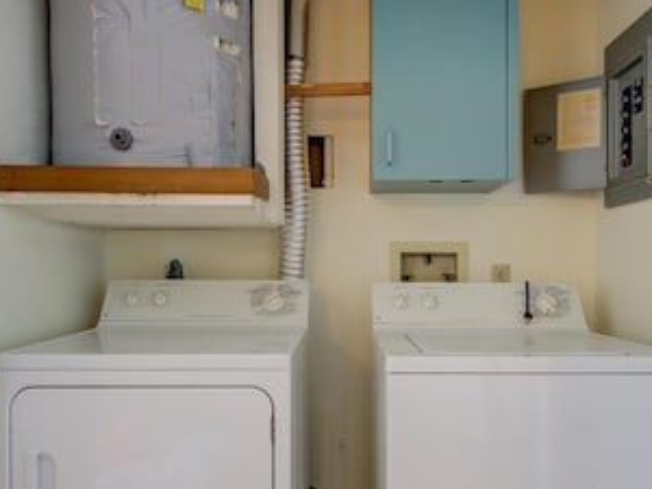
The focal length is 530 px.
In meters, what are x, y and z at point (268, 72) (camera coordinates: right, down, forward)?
(-0.19, -0.57, 1.81)

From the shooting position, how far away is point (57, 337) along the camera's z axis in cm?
177

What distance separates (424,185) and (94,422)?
140cm

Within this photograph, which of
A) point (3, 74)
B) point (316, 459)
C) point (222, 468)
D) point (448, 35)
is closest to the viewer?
point (222, 468)

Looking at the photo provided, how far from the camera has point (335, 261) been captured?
2239 millimetres

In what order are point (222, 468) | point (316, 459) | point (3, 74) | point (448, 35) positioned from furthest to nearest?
point (316, 459), point (448, 35), point (3, 74), point (222, 468)

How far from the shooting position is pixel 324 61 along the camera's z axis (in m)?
2.27

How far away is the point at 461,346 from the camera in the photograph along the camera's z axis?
4.94ft

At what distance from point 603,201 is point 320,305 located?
48.1 inches

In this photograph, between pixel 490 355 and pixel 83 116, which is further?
pixel 83 116

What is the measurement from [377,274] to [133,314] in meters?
0.98

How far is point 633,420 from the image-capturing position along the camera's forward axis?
1.26m

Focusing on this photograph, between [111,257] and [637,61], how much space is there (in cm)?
212

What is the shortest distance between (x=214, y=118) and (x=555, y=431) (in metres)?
1.28

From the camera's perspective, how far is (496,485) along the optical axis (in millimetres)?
1257

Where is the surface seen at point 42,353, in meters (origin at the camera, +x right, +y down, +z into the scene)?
(-0.72, 0.28, 1.37)

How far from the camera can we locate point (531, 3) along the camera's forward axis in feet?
7.44

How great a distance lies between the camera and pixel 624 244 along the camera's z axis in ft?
6.30

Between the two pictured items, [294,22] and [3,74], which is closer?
[3,74]

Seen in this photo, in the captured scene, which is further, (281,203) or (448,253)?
(448,253)

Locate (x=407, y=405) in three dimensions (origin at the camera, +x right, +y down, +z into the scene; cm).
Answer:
(20, 40, 129)

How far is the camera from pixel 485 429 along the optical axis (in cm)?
127

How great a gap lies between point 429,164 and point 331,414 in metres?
1.12
